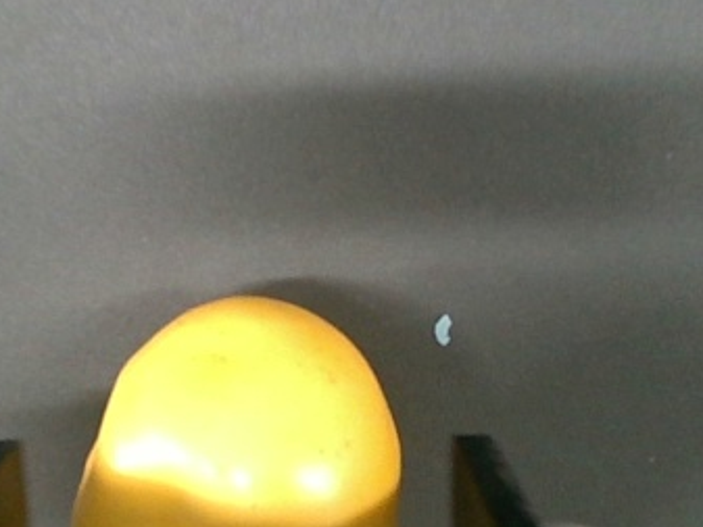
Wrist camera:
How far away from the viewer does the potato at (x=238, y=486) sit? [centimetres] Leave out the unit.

13.6

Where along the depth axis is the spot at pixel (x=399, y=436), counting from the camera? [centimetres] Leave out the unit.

18.2

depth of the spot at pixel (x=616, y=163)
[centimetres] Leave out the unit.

16.6

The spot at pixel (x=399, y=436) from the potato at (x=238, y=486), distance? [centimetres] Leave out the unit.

5.5

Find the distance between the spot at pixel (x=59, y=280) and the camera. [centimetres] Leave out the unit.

16.9

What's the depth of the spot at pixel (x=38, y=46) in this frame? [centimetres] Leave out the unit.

15.5

